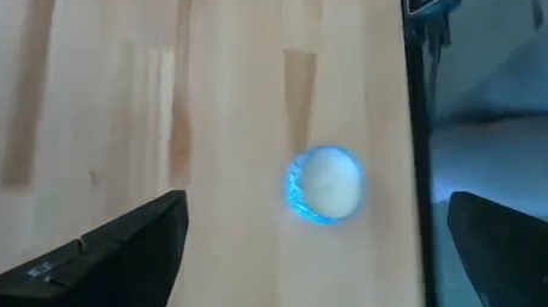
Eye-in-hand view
Question: In the left-right direction, how far is the blue-and-white patterned candle tin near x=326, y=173 from the fingers? A rough figure will do. Say it as you would aloud.
Answer: Two centimetres right

Question: How far forward until the jaws are level with the blue-and-white patterned candle tin? A rough figure will do. Say it as you would aloud.
Answer: Eighteen centimetres

